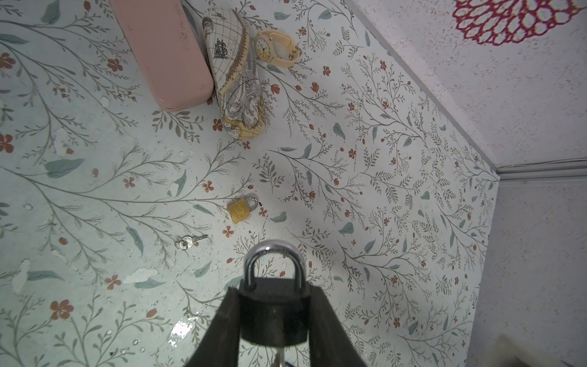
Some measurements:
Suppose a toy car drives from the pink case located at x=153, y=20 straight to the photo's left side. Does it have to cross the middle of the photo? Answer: no
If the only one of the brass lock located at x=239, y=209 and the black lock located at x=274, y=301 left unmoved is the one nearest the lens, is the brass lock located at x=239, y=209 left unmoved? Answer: no
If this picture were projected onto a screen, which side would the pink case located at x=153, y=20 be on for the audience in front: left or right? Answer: left
